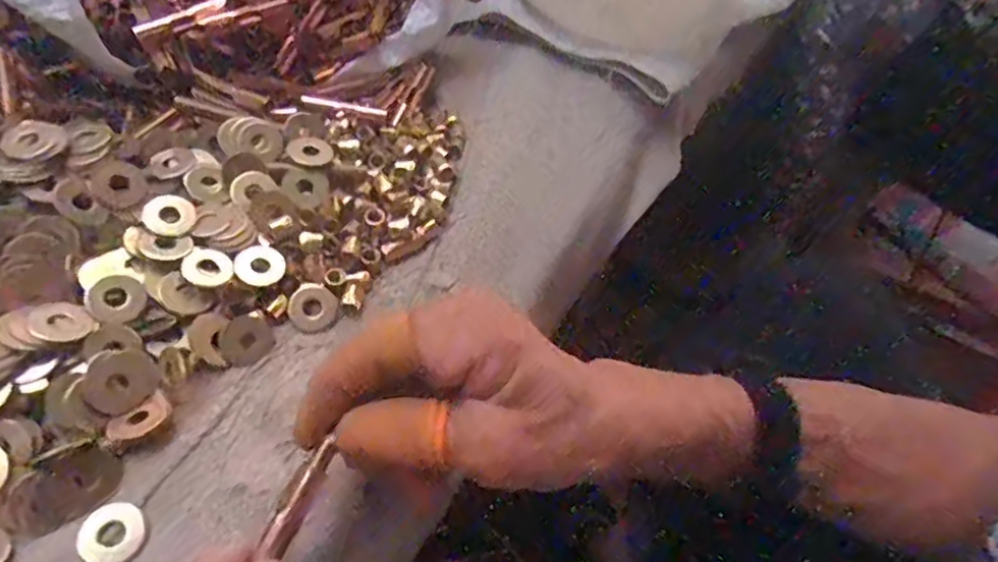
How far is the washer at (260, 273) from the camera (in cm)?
27.9
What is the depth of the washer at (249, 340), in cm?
26.8
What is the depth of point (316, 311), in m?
0.282
